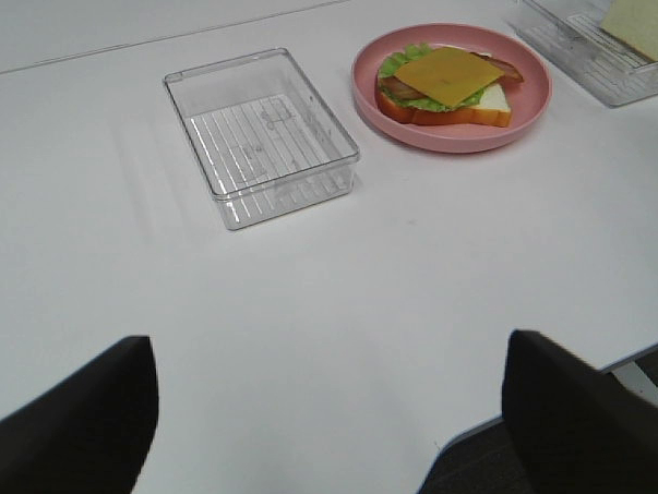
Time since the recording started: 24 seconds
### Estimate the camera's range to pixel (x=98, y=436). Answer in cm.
In this image, the depth of pixel (x=98, y=436) is roughly 9.4 centimetres.

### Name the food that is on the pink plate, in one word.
Sandwich

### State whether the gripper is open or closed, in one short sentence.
The gripper is open.

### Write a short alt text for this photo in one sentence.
A gripper reaches over a white table with wire baskets and a sandwich on a pink plate.

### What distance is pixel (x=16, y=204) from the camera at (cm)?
The camera is separated from pixel (x=16, y=204) by 49.1 centimetres.

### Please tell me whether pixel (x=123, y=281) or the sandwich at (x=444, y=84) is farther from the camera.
Between pixel (x=123, y=281) and the sandwich at (x=444, y=84), the object deeper in the scene is the sandwich at (x=444, y=84).

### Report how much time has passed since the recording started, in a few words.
24 seconds

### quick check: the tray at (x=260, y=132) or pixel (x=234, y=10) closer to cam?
Looking at the tray at (x=260, y=132) and pixel (x=234, y=10), the camera sits closer to the tray at (x=260, y=132).

